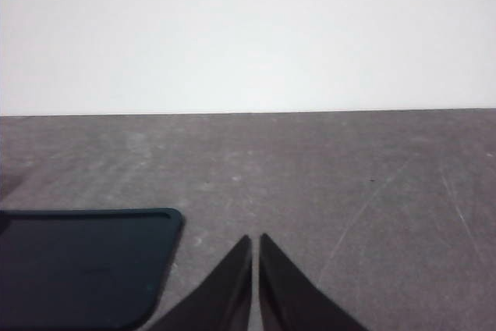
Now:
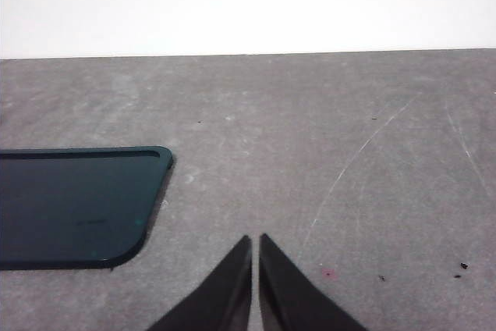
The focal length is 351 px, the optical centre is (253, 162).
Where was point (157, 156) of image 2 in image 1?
[168, 218]
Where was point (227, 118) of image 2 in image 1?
[234, 178]
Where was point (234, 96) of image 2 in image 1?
[240, 155]
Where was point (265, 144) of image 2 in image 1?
[269, 206]
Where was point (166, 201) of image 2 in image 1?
[176, 264]
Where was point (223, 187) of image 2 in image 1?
hidden
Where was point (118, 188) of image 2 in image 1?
[131, 251]
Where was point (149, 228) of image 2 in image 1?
[159, 293]
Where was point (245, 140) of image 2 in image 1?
[250, 202]
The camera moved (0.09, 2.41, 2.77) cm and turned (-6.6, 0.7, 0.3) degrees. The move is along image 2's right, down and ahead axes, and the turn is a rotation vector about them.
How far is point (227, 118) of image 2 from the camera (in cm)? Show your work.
In image 1: (234, 178)
Lens distortion: small
With the camera's turn undone = (234, 178) rotated by (6.6, -0.7, -0.3) degrees = (230, 138)
Parallax in y = 138 - 118 = 20 px
Pixels from centre = 138 - 162 = -24 px
Depth = (focal length * move down - pixels from centre * move ahead) / parallax = (351 * 2.41 - (-24) * 2.77) / 20 = (845.91 - (-66.48)) / 20 = 912.39 / 20 = 45.6 cm
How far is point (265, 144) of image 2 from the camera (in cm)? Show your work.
In image 1: (269, 206)
Lens distortion: small
With the camera's turn undone = (269, 206) rotated by (6.6, -0.7, -0.3) degrees = (265, 165)
Parallax in y = 165 - 144 = 21 px
Pixels from centre = 165 - 162 = 3 px
Depth = (focal length * move down - pixels from centre * move ahead) / parallax = (351 * 2.41 - 3 * 2.77) / 21 = (845.91 - 8.31) / 21 = 837.6 / 21 = 39.9 cm
